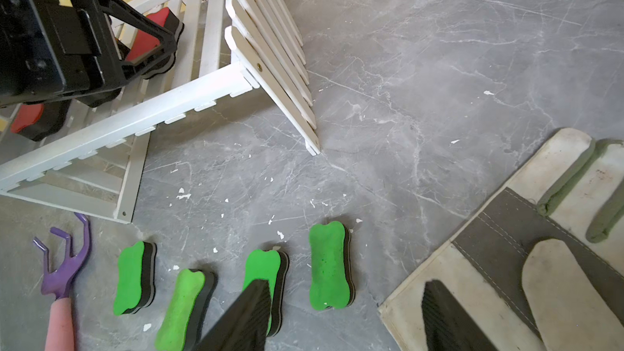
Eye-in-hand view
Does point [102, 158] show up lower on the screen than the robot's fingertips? No.
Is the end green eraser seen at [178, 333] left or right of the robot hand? Left.
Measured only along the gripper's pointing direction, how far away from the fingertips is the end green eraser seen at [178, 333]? 90 mm.
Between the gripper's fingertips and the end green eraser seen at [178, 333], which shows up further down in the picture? The end green eraser seen at [178, 333].
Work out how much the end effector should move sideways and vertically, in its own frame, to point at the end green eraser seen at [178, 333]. Left: 162 mm and down: 183 mm.
